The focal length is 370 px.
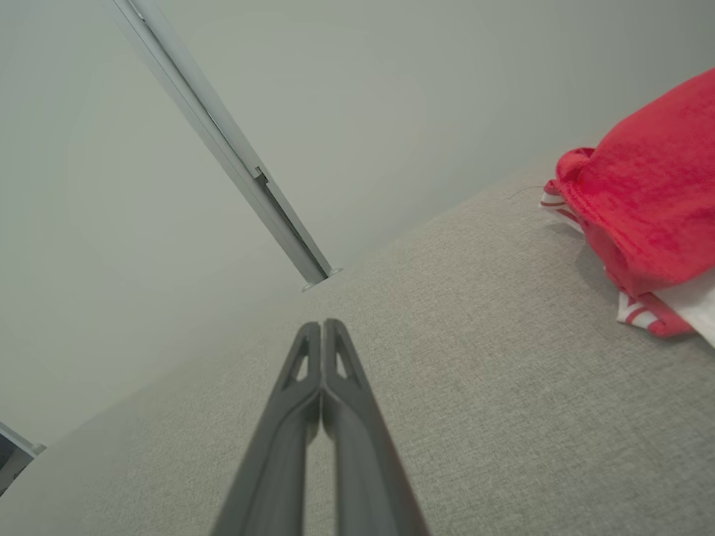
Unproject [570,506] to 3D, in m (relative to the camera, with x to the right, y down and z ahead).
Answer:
(0.085, 0.095, 0.147)

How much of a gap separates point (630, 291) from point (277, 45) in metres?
0.638

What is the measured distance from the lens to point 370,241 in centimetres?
78.7

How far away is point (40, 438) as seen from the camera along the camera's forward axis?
920 mm

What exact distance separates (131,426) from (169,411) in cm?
6.9

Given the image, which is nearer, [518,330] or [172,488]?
[518,330]

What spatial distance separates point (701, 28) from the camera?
2.256ft

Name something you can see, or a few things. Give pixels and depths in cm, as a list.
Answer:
- garment [681,193]: 18.9 cm

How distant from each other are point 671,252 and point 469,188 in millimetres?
601

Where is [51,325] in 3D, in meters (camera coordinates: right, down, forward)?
(-0.721, 0.133, 0.786)

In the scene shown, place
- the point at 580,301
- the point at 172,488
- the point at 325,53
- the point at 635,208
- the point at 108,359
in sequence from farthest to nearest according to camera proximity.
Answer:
1. the point at 108,359
2. the point at 325,53
3. the point at 172,488
4. the point at 580,301
5. the point at 635,208

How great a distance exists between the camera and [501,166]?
750 mm

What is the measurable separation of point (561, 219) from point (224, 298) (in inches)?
26.91

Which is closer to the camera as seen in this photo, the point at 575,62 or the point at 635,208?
the point at 635,208

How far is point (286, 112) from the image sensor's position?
26.47 inches

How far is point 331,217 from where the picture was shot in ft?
2.492

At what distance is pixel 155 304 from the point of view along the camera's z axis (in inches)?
31.21

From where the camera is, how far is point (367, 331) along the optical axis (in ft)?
0.998
